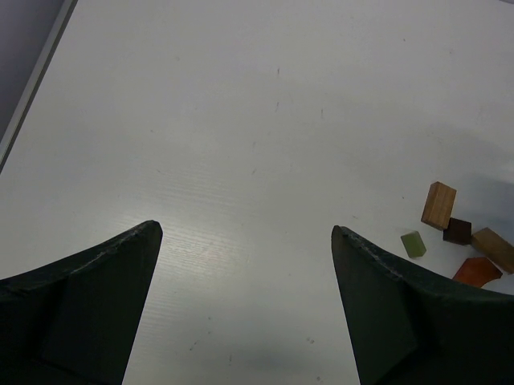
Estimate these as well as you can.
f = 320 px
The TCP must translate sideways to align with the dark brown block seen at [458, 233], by 267 mm right.
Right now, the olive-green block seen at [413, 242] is 327 mm from the gripper tips.
